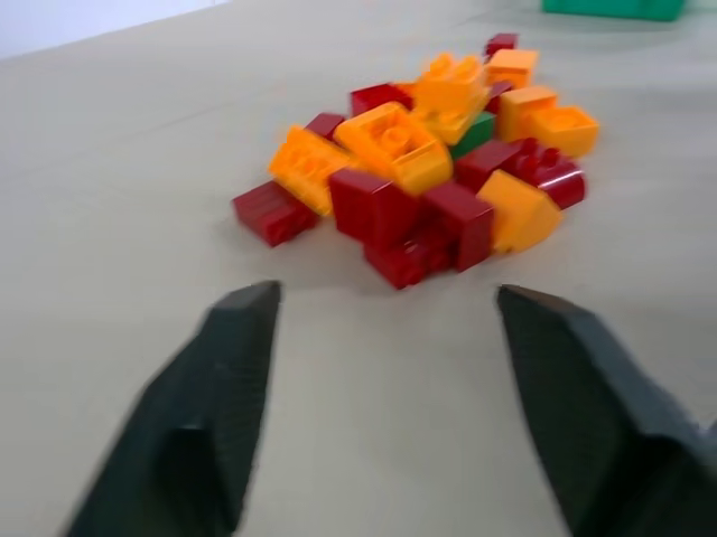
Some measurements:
Give me the depth of point [547, 192]. Answer in a sentence.
The camera is 20.8 centimetres from point [547, 192].
How far does the camera sit from point [435, 295]? Tell me briefly.
Depth: 18.7 centimetres.
What's the z-distance of point [369, 258] from the camera? Answer in a sentence.
The depth is 20.1 centimetres.
Depth reading at point [449, 262]? Tell me briefly.
Looks like 19.5 centimetres.
Give me the depth of point [309, 143]. Tell me briefly.
22.7 centimetres or so.
Depth to point [290, 170], please. Tell me briefly.
22.7 centimetres from the camera.
how far away is point [522, 150] from the camera in this shot
Answer in a sentence.
Point [522, 150] sits about 21.6 centimetres away.
